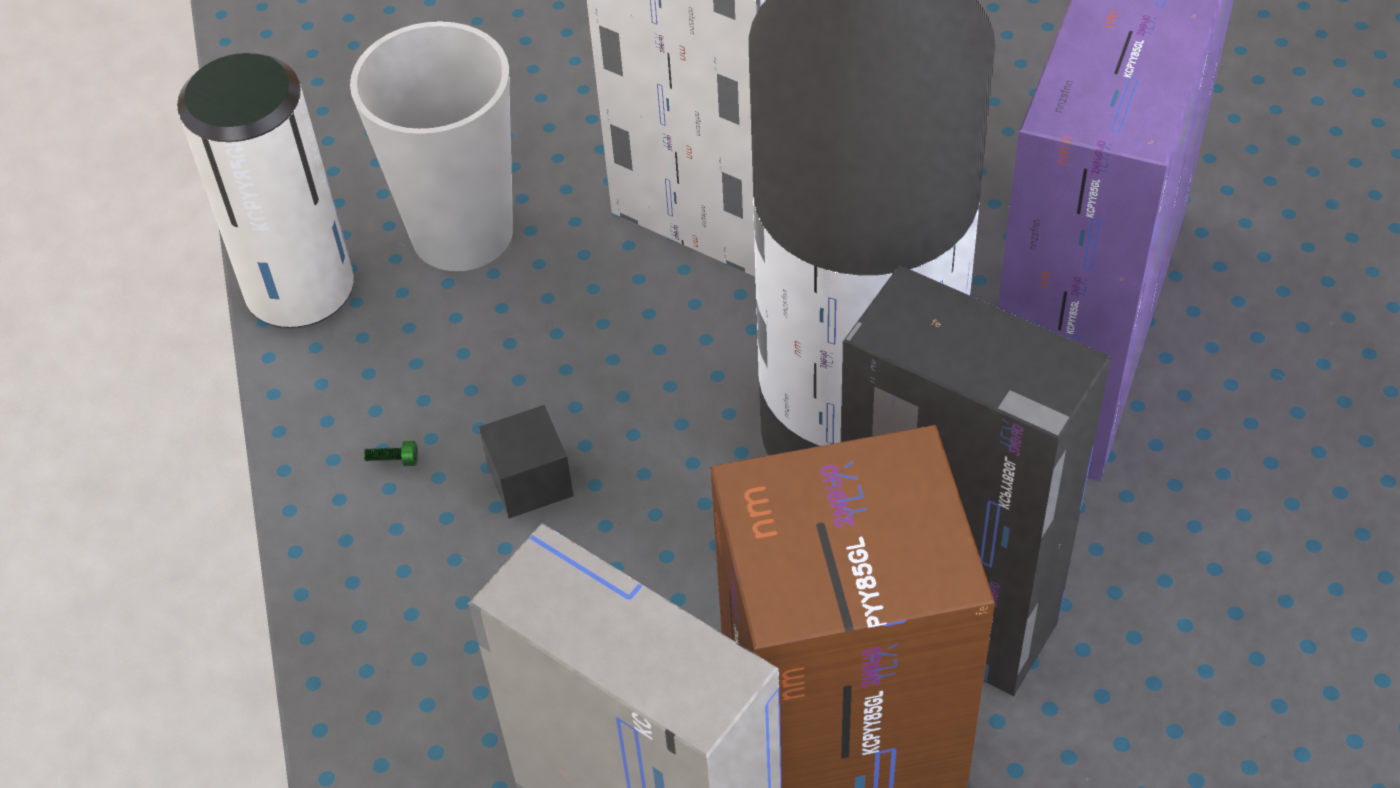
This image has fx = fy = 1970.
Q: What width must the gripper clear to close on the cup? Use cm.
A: 6.2
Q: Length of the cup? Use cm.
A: 11.7
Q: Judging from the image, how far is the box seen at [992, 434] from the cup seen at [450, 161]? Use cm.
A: 31.8
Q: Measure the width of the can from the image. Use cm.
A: 5.2
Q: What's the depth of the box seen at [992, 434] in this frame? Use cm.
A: 68.0
